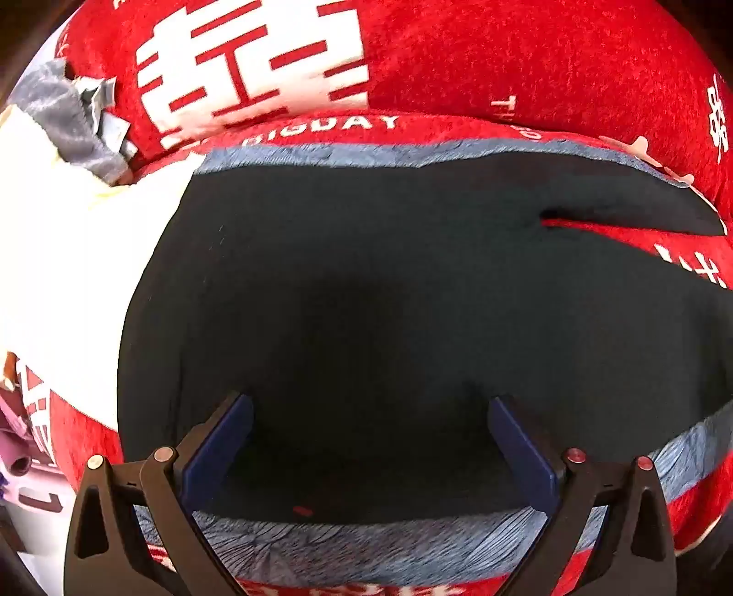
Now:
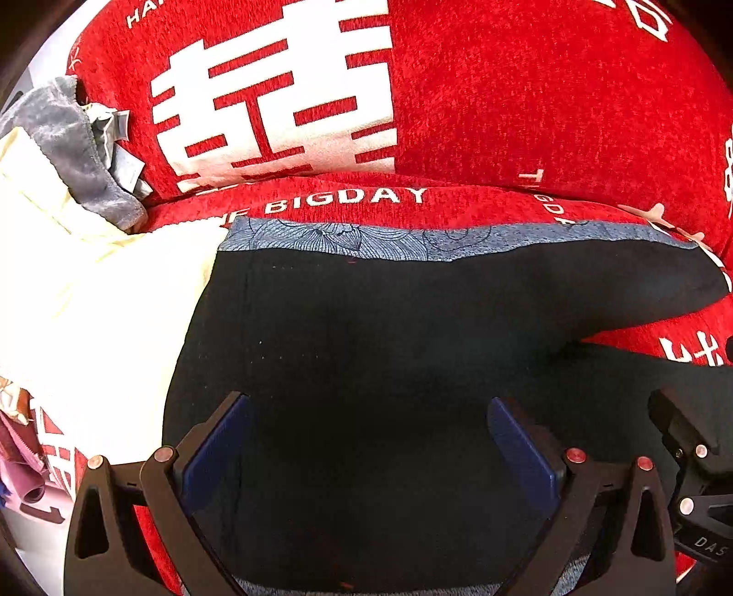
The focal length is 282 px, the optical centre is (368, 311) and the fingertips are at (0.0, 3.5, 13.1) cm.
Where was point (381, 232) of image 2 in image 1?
[352, 148]
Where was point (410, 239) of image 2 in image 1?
[380, 151]
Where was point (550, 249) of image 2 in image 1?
[525, 157]
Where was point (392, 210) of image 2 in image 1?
[365, 134]
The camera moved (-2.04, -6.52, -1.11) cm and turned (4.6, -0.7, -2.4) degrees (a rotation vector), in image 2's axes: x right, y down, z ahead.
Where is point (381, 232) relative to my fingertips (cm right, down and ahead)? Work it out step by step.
In image 1: (352, 148)
Lens distortion: too large to triangulate
Depth by eye ≈ 26.7 cm
Right of the camera = (x − centre x) × depth / focal length = (381 − 368) × 26.7 / 282 = 1.2 cm
Down from the camera = (y − centre y) × depth / focal length = (232 − 311) × 26.7 / 282 = -7.5 cm
From the fingertips = (right, down, depth) − fingertips = (1.2, -7.5, 26.7) − (0.0, 3.5, 13.1) = (1.2, -11.0, 13.6) cm
If I closed now, would that point be between the fingertips? no
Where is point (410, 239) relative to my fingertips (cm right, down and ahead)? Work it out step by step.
In image 1: (380, 151)
Lens distortion: too large to triangulate
Depth by eye ≈ 26.2 cm
Right of the camera ≈ 4.0 cm
Down from the camera ≈ -6.9 cm
From the fingertips = (right, down, depth) − fingertips = (4.0, -6.9, 26.2) − (0.0, 3.5, 13.1) = (4.0, -10.4, 13.1) cm
If I closed now, would that point be between the fingertips? no
